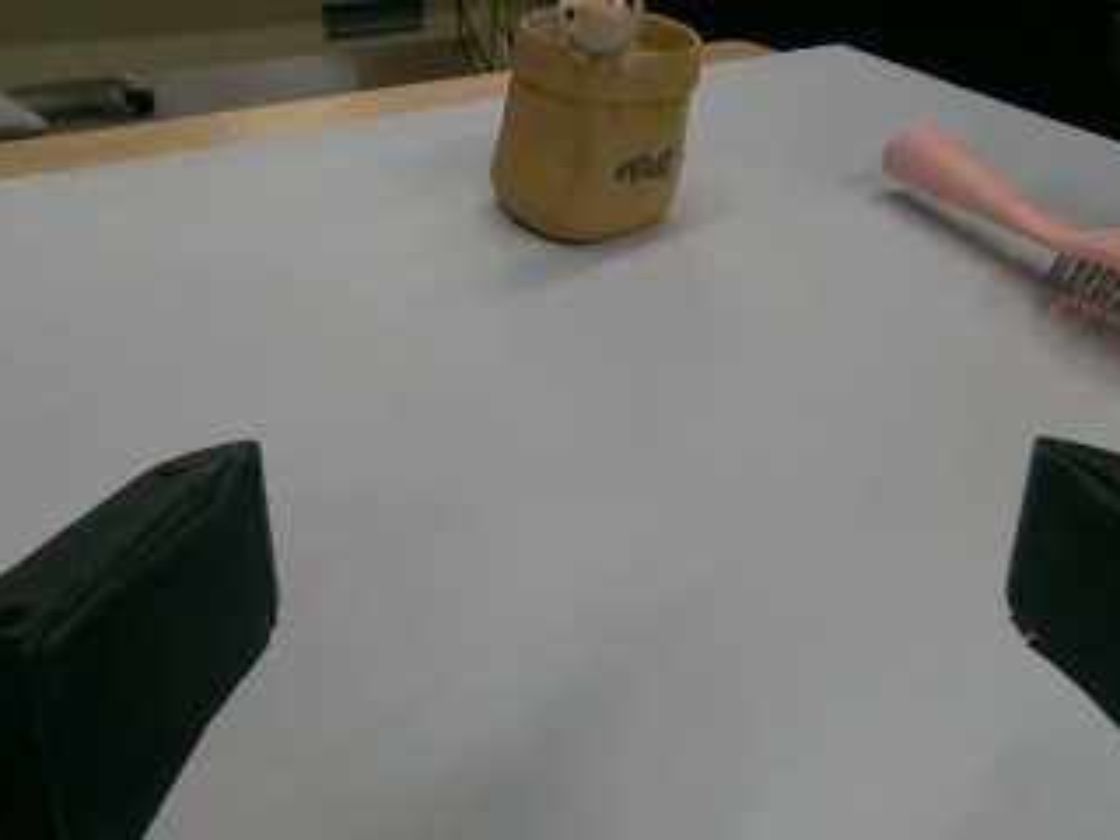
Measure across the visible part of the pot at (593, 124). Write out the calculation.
Real size ≈ 7.6 cm
Opposite edges: (506, 104), (685, 137)
Size in pixels = sqrt((685 - 506)^2 + (137 - 104)^2) = 182 px
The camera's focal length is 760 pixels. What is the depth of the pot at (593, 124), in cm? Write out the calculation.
Depth = focal length * real size / size in pixels = 760 * 7.6 / 182 = 31.7 cm
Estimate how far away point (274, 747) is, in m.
0.15
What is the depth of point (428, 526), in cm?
20.0
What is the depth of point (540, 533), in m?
0.20
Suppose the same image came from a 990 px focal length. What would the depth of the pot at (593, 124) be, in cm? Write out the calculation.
Depth = focal length * real size / size in pixels = 990 * 7.6 / 182 = 41.3 cm
